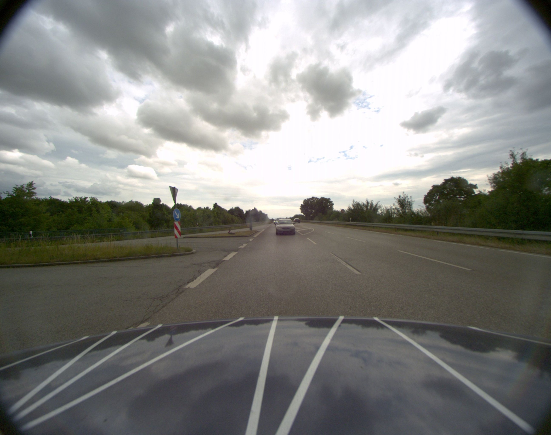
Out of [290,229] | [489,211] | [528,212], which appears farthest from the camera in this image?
[290,229]

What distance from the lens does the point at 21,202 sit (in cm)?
2278

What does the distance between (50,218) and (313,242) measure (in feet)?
121

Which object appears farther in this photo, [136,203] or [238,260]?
[136,203]

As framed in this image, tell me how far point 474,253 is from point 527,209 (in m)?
4.10

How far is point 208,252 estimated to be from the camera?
32.8 ft

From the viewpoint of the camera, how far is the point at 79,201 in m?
46.2

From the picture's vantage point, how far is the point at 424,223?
1497 cm

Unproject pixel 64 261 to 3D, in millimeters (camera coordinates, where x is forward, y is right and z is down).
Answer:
(7326, -8035, 1581)

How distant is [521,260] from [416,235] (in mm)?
7053

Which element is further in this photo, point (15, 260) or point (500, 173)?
point (500, 173)

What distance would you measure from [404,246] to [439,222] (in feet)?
23.4

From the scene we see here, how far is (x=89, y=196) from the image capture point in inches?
1927

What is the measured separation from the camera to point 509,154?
10.1m

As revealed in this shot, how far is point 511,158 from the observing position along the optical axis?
10136 millimetres

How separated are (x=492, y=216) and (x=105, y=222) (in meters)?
31.9

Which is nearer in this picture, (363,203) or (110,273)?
(110,273)

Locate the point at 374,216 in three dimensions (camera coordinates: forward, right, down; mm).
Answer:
(23984, 12087, -398)

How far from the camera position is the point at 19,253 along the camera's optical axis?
8.40 meters

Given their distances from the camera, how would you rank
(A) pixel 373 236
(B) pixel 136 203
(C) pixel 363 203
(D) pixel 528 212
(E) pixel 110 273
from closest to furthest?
(E) pixel 110 273 → (D) pixel 528 212 → (A) pixel 373 236 → (C) pixel 363 203 → (B) pixel 136 203

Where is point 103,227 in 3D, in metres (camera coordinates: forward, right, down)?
(20.62, -18.47, 0.85)

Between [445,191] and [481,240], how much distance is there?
35859 mm

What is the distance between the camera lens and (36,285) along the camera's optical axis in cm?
518
